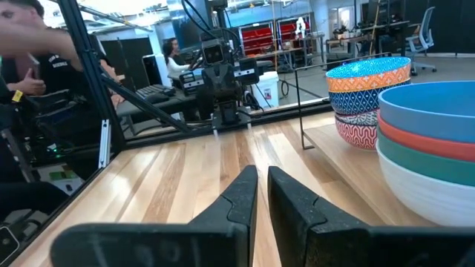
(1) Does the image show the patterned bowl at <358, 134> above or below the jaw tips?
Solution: Above.
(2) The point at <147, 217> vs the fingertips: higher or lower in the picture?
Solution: Lower.
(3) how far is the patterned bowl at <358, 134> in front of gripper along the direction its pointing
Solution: 10.2 inches.
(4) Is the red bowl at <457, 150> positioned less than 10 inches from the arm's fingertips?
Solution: Yes.
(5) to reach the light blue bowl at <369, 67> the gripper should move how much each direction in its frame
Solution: Right: 7.9 inches, up: 0.9 inches, forward: 12.3 inches.
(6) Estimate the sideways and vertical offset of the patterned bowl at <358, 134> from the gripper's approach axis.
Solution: Right: 6.9 inches, down: 3.0 inches.
